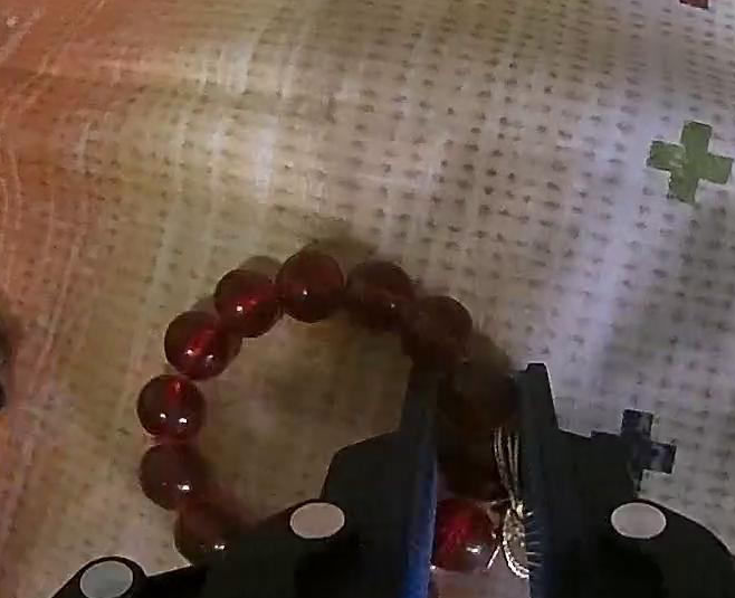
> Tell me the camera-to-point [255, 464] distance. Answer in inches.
About 5.0 inches
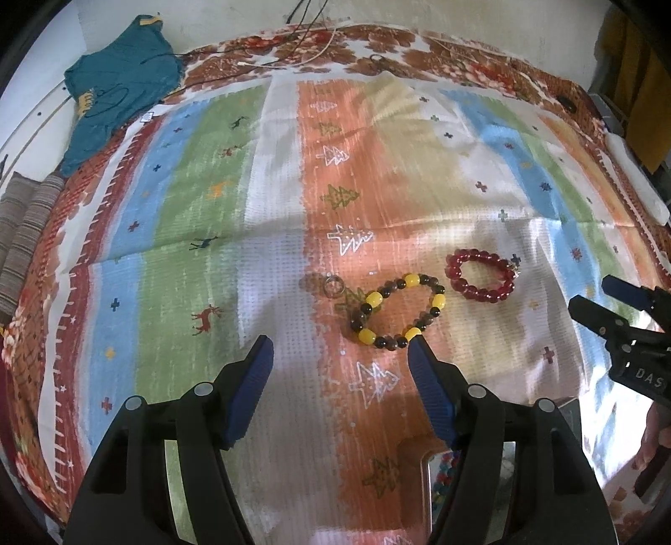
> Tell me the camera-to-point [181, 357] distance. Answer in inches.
About 7.4 inches
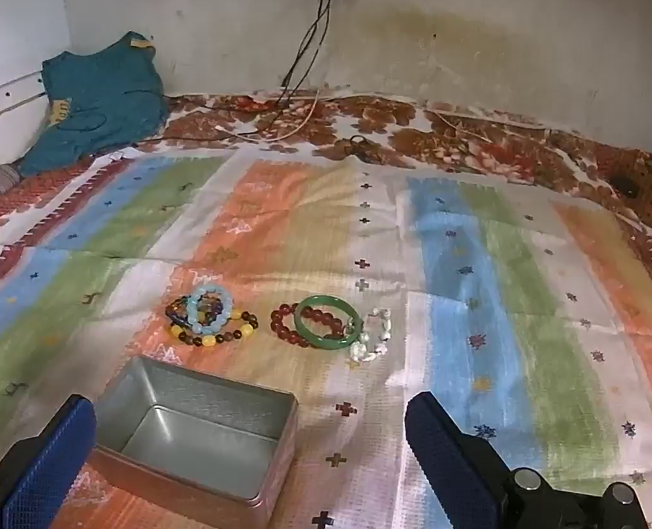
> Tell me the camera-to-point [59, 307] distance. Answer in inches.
About 15.7 inches
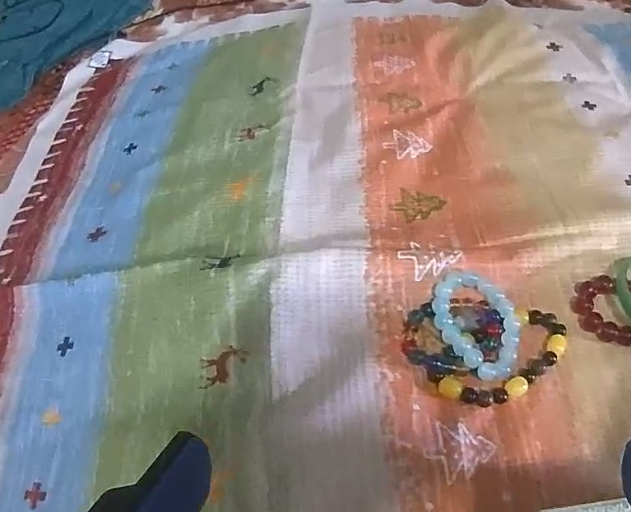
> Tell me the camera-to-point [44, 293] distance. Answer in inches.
About 14.8 inches
